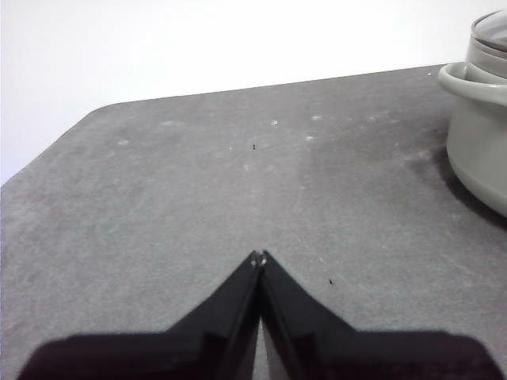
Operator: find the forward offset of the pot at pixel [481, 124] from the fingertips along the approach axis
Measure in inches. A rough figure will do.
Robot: 7 inches
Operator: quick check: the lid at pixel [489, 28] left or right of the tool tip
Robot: right
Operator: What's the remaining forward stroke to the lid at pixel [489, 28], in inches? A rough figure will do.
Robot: 10 inches
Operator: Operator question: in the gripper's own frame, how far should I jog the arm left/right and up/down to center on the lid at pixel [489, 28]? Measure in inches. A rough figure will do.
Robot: right: 8 inches; up: 4 inches
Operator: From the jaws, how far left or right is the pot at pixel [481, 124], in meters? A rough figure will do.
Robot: right: 0.17 meters
